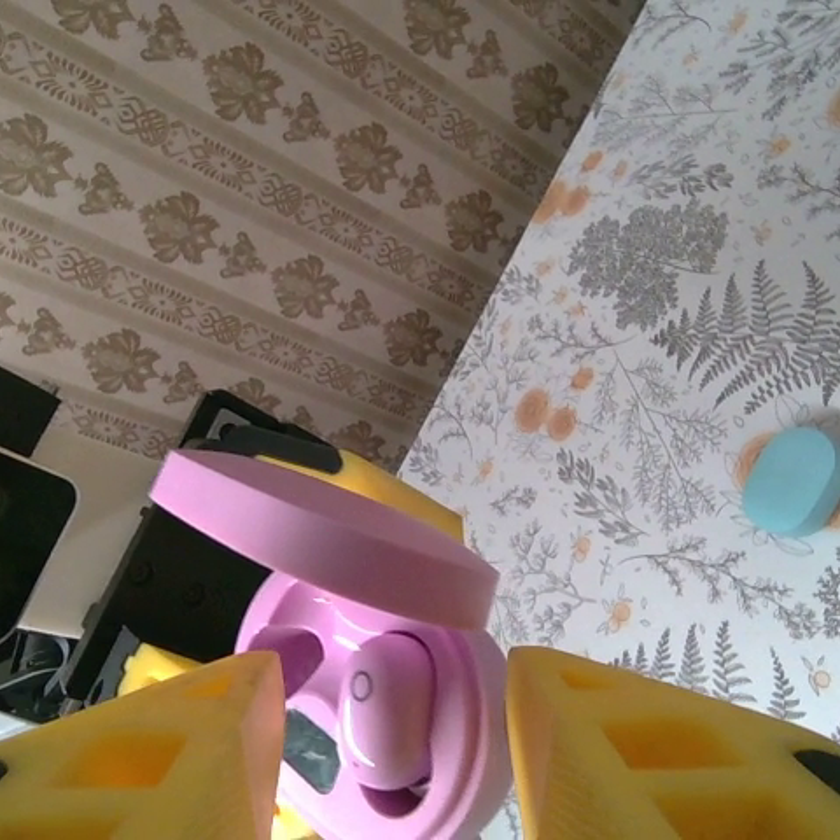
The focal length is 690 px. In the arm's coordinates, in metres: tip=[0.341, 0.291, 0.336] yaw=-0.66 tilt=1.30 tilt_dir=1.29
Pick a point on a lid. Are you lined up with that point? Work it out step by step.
Lid: pixel (343, 543)
Where the gripper would land, going straight down: (397, 680)
Offset right in the image ≈ 0.012 m, after correcting for the viewing angle (in raw pixels, the point is left of the landing spot)
Offset up in the image ≈ 0.011 m
Image right, in the arm's axes = (cos(yaw), sin(yaw)) = (cos(-0.66), sin(-0.66)) = (0.790, -0.613)
Image up, in the arm's axes = (-sin(yaw), cos(yaw)) = (0.613, 0.790)
Move = offset right × image right + offset up × image up = 0.012 × (0.790, -0.613) + 0.011 × (0.613, 0.790) = (0.016, 0.001) m
Goal = tip + move = (0.341, 0.291) + (0.016, 0.001) = (0.357, 0.292) m
Distance to move = √(0.016² + 0.001²) = 0.016 m
Lined up (within 0.02 m)? 0.016 < 0.02, so yes
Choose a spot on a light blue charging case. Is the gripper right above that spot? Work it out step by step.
Light blue charging case: pixel (798, 480)
Where the gripper would land, going straight down: (397, 680)
Offset right in the image ≈ -0.037 m, after correcting for the viewing angle (in raw pixels, the point is right of the landing spot)
Offset up in the image ≈ 0.161 m
Image right, in the arm's axes = (cos(yaw), sin(yaw)) = (cos(-0.66), sin(-0.66)) = (0.790, -0.613)
Image up, in the arm's axes = (-sin(yaw), cos(yaw)) = (0.613, 0.790)
Move = offset right × image right + offset up × image up = -0.037 × (0.790, -0.613) + 0.161 × (0.613, 0.790) = (0.069, 0.150) m
Goal = tip + move = (0.341, 0.291) + (0.069, 0.150) = (0.410, 0.441) m
Distance to move = √(0.069² + 0.150²) = 0.165 m
Lined up (within 0.02 m)? 0.165 ≥ 0.02, so no
